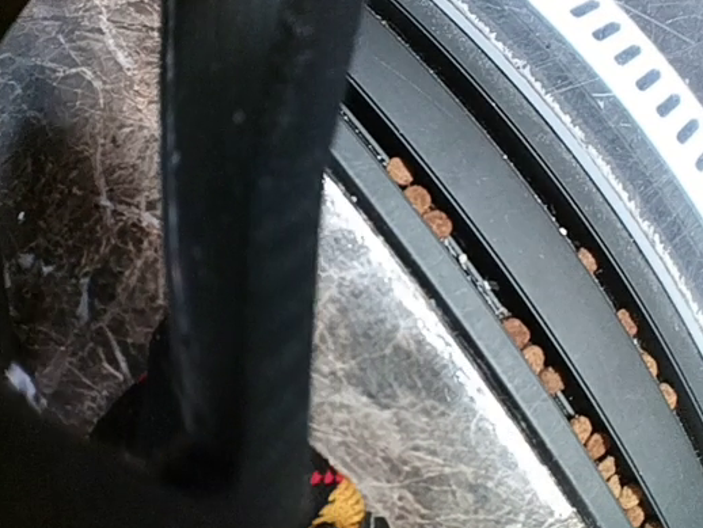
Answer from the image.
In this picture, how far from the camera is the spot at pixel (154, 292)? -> around 4.1 in
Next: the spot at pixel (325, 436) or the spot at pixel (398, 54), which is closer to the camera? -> the spot at pixel (325, 436)
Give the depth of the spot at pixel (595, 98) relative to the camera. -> around 4.8 in
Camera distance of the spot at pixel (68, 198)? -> around 4.2 in
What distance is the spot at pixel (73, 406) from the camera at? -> around 3.8 in
